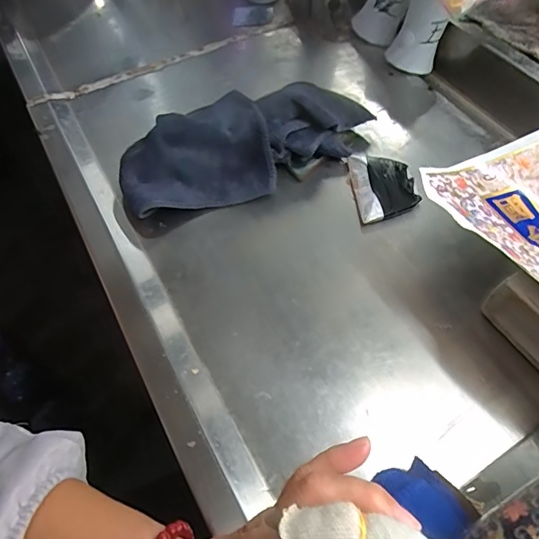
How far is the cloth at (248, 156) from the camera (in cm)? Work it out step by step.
Endpoints: (121, 193), (369, 111)
True size ≈ 25.6 cm
Size in pixels = √((369 - 121)² + (193 - 111)²) = 261 px
Focal length ≈ 440 px
Depth = focal length · true size / size in pixels = 440 · 25.6 / 261 = 43.2 cm
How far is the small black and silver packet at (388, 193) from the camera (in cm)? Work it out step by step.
Endpoints: (358, 154), (376, 222)
True size ≈ 6.9 cm
Size in pixels = √((376 - 358)² + (222 - 154)²) = 70 px
Depth = focal length · true size / size in pixels = 440 · 6.9 / 70 = 43.4 cm
